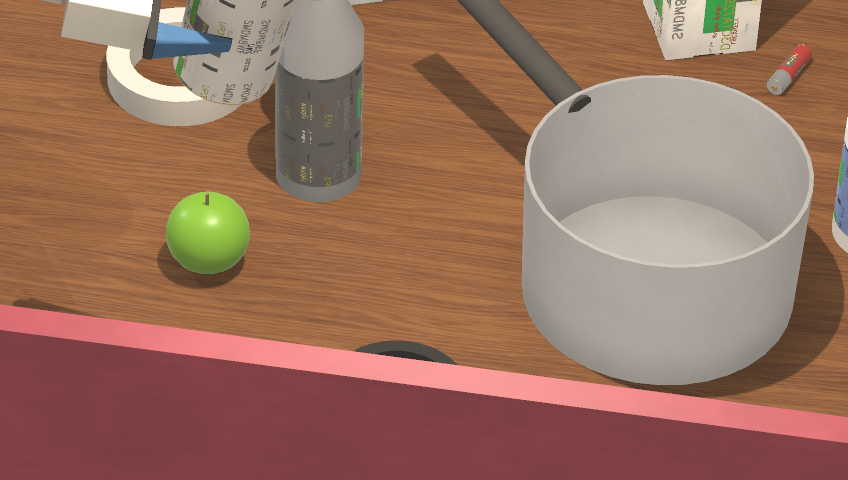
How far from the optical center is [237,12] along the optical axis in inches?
86.89

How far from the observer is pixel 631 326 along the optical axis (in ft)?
7.954

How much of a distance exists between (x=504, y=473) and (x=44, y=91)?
783mm

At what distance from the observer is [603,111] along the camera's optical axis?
2.532m

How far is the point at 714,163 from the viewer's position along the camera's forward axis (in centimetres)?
256.3

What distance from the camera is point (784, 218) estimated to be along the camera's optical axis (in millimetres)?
2528

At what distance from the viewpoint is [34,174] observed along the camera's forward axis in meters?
2.602

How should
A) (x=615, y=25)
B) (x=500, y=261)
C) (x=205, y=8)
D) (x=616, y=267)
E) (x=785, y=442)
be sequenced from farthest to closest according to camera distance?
(x=615, y=25)
(x=500, y=261)
(x=616, y=267)
(x=205, y=8)
(x=785, y=442)

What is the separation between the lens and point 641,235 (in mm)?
2566

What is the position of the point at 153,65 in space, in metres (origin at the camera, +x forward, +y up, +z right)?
(2.696, 0.133, -0.206)

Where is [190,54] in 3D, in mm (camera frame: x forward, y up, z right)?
(2218, 116, -146)

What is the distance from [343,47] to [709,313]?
1.060 ft

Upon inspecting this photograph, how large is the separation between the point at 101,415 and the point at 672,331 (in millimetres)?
533

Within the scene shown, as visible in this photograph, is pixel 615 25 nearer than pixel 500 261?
No

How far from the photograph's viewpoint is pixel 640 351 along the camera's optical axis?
2.439m

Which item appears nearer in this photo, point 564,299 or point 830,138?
point 564,299

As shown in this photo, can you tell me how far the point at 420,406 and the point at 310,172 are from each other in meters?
0.612
